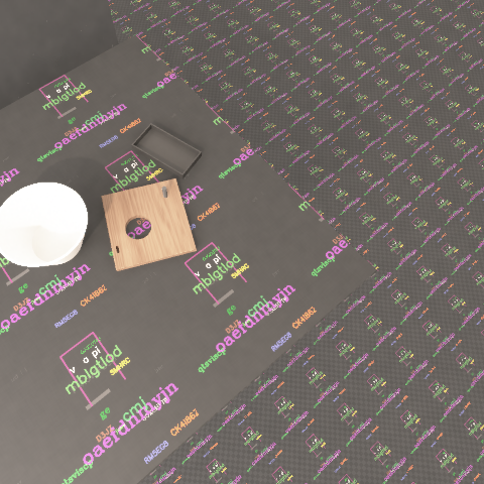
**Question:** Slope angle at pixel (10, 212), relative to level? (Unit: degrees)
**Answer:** 69°

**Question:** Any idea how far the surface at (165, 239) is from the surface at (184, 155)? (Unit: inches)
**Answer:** 6.8 inches

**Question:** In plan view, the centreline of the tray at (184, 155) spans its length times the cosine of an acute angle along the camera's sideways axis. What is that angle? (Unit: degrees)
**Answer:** 32°

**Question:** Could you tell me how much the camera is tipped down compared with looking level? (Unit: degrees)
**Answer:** 67°

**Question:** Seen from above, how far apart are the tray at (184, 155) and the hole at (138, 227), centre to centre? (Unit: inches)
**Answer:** 6.4 inches

